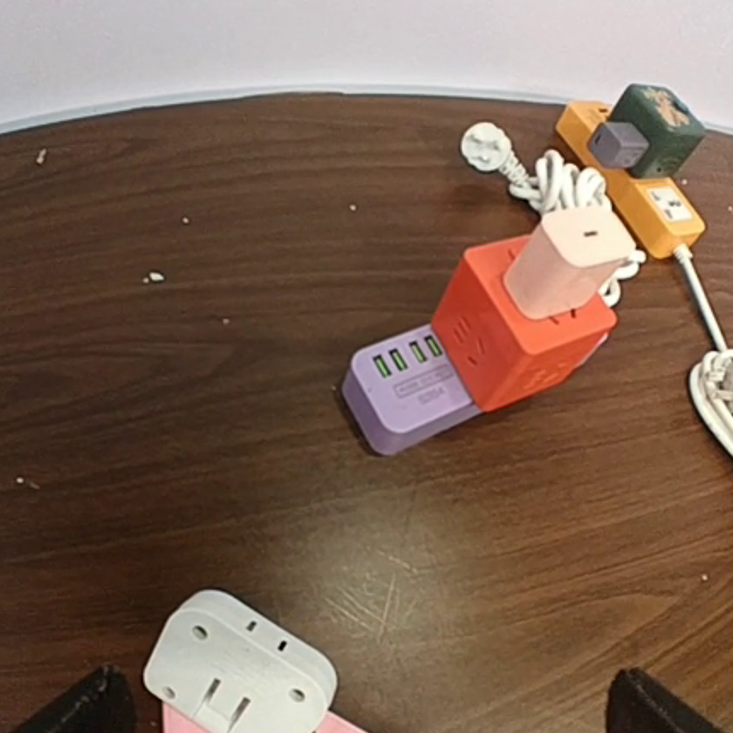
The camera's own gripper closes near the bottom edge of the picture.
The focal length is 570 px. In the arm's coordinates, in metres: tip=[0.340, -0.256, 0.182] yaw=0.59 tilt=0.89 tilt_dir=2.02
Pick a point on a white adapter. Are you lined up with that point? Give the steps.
White adapter: at (241, 675)
Where the gripper would land if it went straight down: (319, 690)
Offset right in the picture ≈ -0.027 m
Offset up in the picture ≈ 0.004 m
Picture right, in the arm's axes = (cos(yaw), sin(yaw)) = (cos(0.59), sin(0.59)) = (0.831, 0.556)
Picture up, in the arm's axes = (-sin(yaw), cos(yaw)) = (-0.556, 0.831)
Move = offset right · picture right + offset up · picture up = -0.027 · (0.831, 0.556) + 0.004 · (-0.556, 0.831) = (-0.025, -0.012) m
Goal = tip + move = (0.340, -0.256) + (-0.025, -0.012) = (0.315, -0.268) m
Length of the move = √((-0.025)² + (-0.012)²) = 0.028 m
Lined up (within 0.02 m)? 0.028 ≥ 0.02, so no
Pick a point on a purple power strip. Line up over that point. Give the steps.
Purple power strip: at (404, 392)
Where the gripper would land if it went straight down: (319, 690)
Offset right in the picture ≈ 0.041 m
Offset up in the picture ≈ 0.140 m
Picture right, in the arm's axes = (cos(yaw), sin(yaw)) = (cos(0.59), sin(0.59)) = (0.831, 0.556)
Picture up, in the arm's axes = (-sin(yaw), cos(yaw)) = (-0.556, 0.831)
Move = offset right · picture right + offset up · picture up = 0.041 · (0.831, 0.556) + 0.140 · (-0.556, 0.831) = (-0.044, 0.139) m
Goal = tip + move = (0.340, -0.256) + (-0.044, 0.139) = (0.296, -0.117) m
Length of the move = √((-0.044)² + 0.139²) = 0.146 m
Lined up before the move (within 0.02 m)? 0.146 ≥ 0.02, so no
